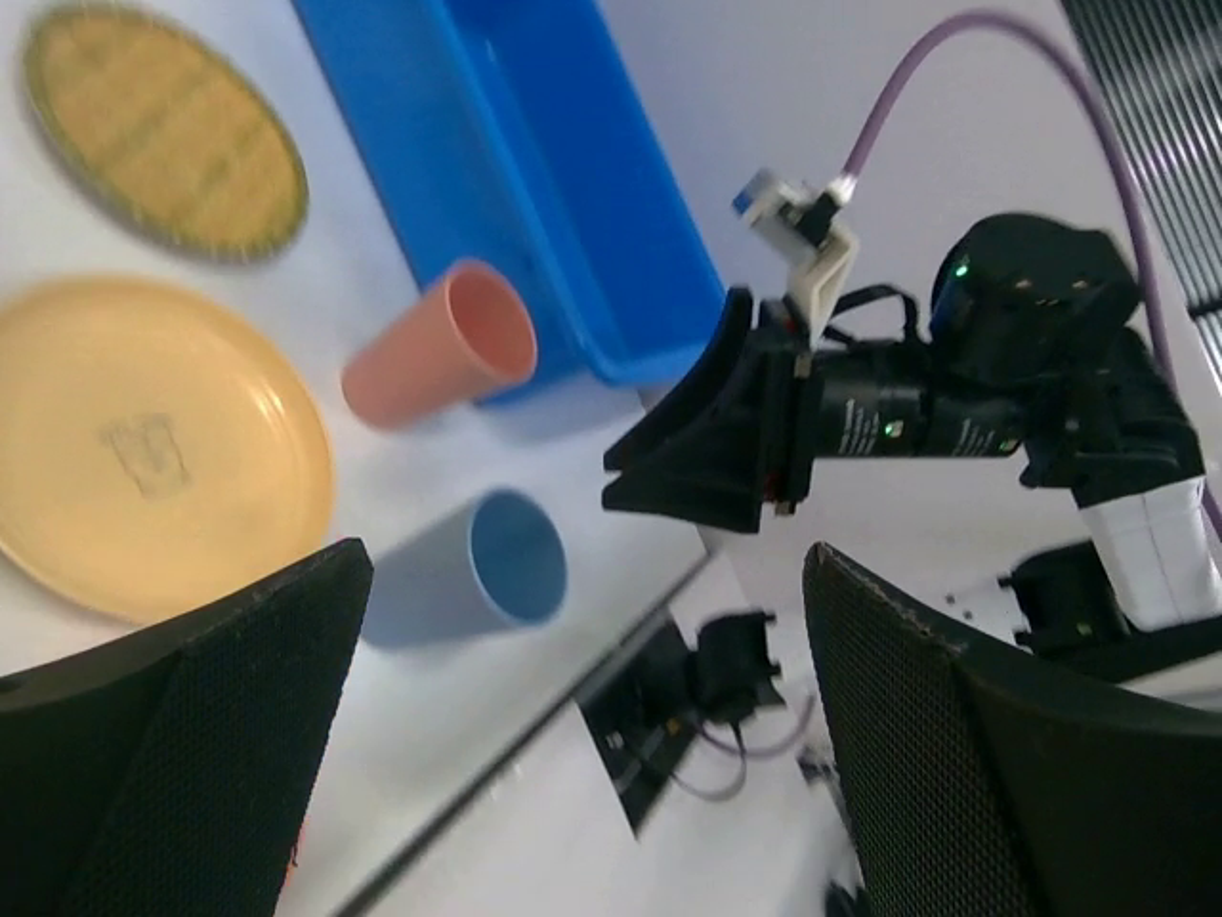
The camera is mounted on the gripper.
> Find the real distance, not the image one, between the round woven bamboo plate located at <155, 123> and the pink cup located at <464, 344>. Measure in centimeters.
about 25.0 centimeters
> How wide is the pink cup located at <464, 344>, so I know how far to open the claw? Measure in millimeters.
about 72 millimeters
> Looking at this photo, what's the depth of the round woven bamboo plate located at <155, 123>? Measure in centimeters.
about 48.0 centimeters
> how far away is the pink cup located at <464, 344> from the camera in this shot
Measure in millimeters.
about 473 millimeters
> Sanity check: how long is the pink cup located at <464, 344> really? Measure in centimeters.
about 13.9 centimeters
